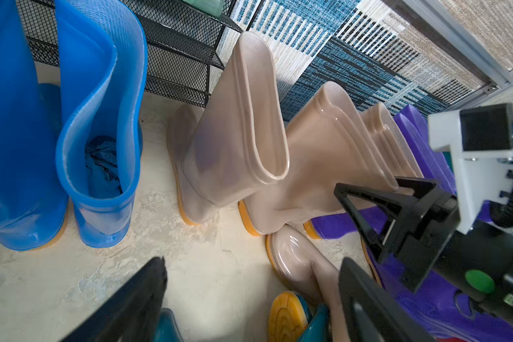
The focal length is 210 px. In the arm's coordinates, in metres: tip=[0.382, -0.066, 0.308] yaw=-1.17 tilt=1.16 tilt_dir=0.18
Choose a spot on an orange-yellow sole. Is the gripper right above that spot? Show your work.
Orange-yellow sole: at (288, 317)
Spot straight below the gripper: (162, 300)
Error right in the picture ≈ 0.179 m
Error up in the picture ≈ -0.019 m
Picture right, in the arm's axes = (cos(yaw), sin(yaw)) = (cos(-1.17), sin(-1.17)) = (0.390, -0.921)
Picture up, in the arm's axes = (-sin(yaw), cos(yaw)) = (0.921, 0.390)
Move = error right × picture right + error up × picture up = 0.179 × (0.390, -0.921) + (-0.019) × (0.921, 0.390) = (0.052, -0.172) m
Goal = tip + move = (0.382, -0.066) + (0.052, -0.172) = (0.434, -0.238) m
Length of the move = √(0.052² + (-0.172)²) = 0.180 m
Lined up (within 0.02 m)? 0.180 ≥ 0.02, so no
